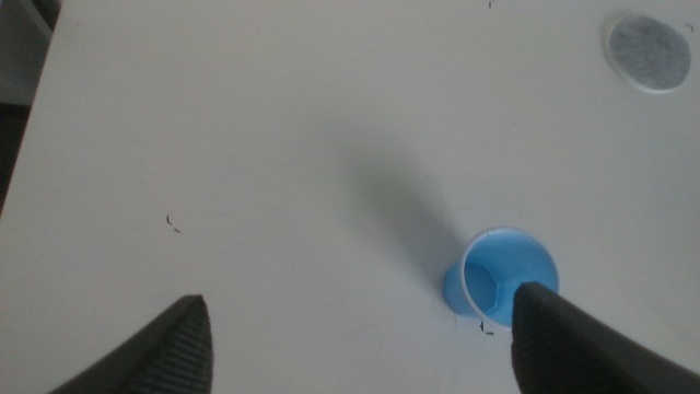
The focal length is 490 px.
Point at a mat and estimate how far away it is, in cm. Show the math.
Pixel: (649, 50)
Edges: (602, 33), (688, 72)
Size in the image = sqrt((688 - 602)^2 + (72 - 33)^2) = 94 px
True size: about 9.8 cm
Distance = focal length * true size / size in the image = 490 * 9.8 / 94 = 51.1 cm
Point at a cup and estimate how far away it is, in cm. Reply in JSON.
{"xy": [501, 274], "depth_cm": 39.2}
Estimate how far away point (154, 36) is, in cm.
43.6
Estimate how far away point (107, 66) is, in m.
0.421
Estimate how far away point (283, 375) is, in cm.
36.1
